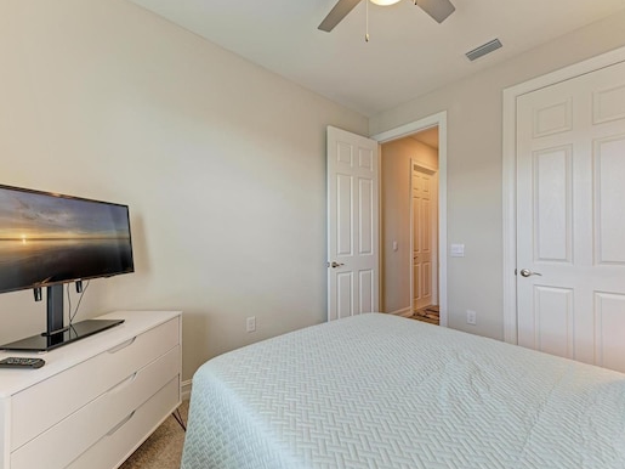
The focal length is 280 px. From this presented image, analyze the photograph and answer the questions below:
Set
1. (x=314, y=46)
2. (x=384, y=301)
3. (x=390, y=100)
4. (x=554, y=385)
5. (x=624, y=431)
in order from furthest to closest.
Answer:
1. (x=384, y=301)
2. (x=390, y=100)
3. (x=314, y=46)
4. (x=554, y=385)
5. (x=624, y=431)

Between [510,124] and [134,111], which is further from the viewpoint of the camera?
[510,124]

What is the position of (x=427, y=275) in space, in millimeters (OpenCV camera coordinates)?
(1934, 676, 4612)

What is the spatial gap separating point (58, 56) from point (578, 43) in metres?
3.36

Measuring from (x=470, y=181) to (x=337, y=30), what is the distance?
1.70m

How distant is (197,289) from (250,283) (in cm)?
45

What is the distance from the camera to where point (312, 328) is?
1560 mm

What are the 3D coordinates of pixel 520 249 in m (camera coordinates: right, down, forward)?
(1.70, 0.12, 2.23)

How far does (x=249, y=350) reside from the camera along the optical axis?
4.14 feet

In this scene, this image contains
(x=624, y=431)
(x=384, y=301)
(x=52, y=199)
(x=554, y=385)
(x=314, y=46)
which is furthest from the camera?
(x=384, y=301)

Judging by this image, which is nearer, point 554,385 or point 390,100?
point 554,385

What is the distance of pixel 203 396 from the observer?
1047 mm

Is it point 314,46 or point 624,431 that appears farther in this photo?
point 314,46

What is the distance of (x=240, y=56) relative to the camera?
7.79 feet

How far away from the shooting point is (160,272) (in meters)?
1.96

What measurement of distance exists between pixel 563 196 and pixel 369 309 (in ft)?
6.63

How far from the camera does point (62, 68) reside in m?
1.61

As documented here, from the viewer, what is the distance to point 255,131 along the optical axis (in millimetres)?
2471

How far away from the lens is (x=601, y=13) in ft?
5.95

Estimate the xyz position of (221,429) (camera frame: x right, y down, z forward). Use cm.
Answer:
(-29, 63, 92)

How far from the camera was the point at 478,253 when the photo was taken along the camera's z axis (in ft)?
8.18

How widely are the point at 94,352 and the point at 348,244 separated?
2289 mm

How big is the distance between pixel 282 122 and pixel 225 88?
573 mm
